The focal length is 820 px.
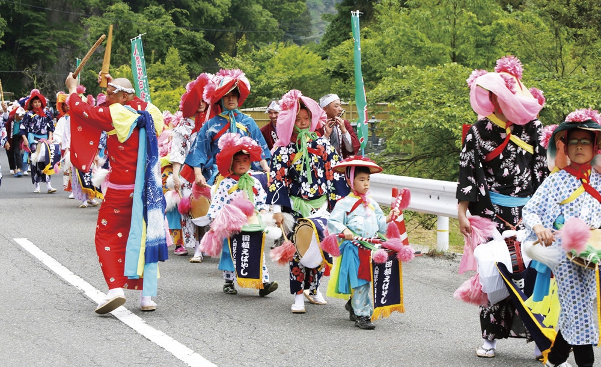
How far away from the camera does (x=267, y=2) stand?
66.3 meters

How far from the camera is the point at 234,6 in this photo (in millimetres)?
58531

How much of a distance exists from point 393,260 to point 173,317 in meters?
1.92

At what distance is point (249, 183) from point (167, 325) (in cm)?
196

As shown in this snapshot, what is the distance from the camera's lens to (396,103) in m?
13.5

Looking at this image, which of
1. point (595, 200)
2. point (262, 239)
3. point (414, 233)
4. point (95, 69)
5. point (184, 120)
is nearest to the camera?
point (595, 200)

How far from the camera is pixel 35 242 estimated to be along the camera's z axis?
10570 millimetres

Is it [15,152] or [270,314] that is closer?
[270,314]

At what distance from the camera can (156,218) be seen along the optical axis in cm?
710

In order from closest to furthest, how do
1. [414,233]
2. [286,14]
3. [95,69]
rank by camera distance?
[414,233]
[95,69]
[286,14]

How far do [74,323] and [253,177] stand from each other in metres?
2.48

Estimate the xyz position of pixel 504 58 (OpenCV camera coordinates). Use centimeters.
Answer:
(146, -89, 587)

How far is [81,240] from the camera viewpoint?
10844 millimetres

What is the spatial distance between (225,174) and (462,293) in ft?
10.6

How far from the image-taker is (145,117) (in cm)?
709

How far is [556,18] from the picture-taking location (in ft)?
54.6

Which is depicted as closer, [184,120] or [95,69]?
[184,120]

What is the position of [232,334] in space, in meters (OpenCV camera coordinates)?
(-0.52, 1.16, 6.28)

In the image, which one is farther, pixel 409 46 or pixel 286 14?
pixel 286 14

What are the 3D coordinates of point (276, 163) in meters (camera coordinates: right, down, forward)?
(-0.21, -0.17, 7.33)

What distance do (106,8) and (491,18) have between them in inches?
1412

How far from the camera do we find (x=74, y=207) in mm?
14633

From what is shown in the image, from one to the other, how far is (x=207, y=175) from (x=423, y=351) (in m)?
4.33
